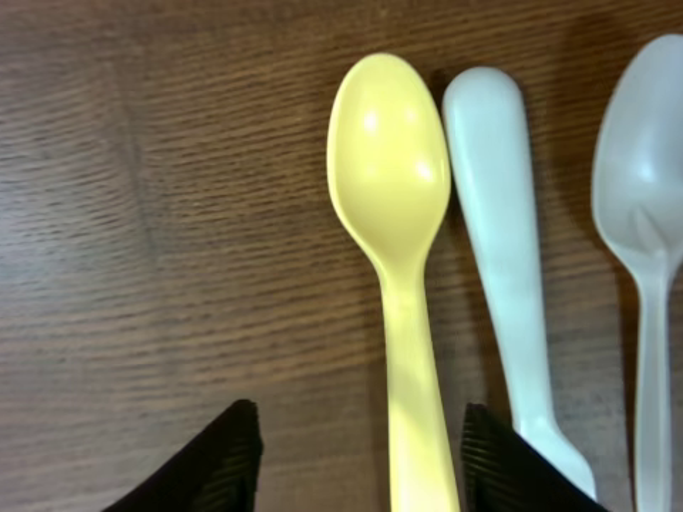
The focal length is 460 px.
What is the distance between the camera and the spot at (606, 317) (cm)? No need to be exact.
14 cm.
Could you estimate how far the spot at (9, 369) is from the camera (cm)? No need to be exact.
15 cm.
If you stretched a string from the spot at (606, 317) straight to the spot at (433, 383), how long would it be (cm)? No need to be exact.
6 cm.
How far does the spot at (433, 383) lie from the point of view of this shot (cm)? No need to be exact.
13 cm.
Please report the distance between the lens and the spot at (241, 162). In cm, please. No need to be exact.
14 cm.
How far into the scene is the spot at (66, 211), counting from the camera (cm)? No need to be exact.
14 cm.
